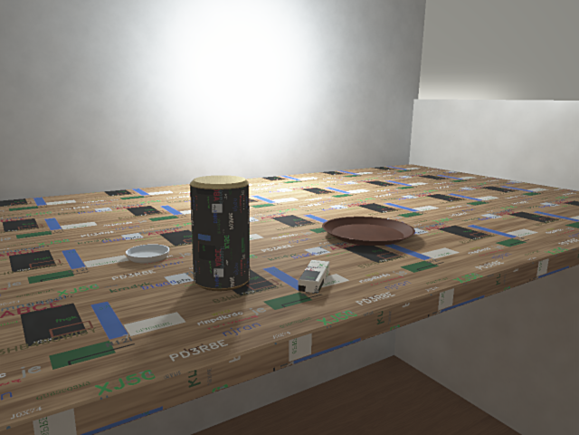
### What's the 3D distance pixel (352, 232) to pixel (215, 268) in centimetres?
roughly 30.2 centimetres

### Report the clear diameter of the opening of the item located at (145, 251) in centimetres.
roughly 5.4 centimetres

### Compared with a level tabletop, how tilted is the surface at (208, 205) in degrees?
roughly 90°

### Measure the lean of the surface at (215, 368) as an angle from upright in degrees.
roughly 1°

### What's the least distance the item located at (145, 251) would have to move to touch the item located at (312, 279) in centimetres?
roughly 19.4 centimetres

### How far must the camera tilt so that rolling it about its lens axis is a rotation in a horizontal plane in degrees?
roughly 76°

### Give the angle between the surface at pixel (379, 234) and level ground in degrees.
roughly 0°

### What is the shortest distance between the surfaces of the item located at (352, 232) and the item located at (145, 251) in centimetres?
roughly 23.7 centimetres

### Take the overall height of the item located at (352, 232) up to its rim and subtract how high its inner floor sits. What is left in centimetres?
roughly 1.0 centimetres

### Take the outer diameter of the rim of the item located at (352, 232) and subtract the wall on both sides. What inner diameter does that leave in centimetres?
roughly 14.0 centimetres

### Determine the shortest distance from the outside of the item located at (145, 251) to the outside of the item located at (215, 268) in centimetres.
roughly 7.7 centimetres

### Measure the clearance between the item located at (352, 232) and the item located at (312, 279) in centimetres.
roughly 11.0 centimetres

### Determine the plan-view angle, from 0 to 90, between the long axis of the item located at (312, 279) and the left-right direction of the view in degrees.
roughly 75°

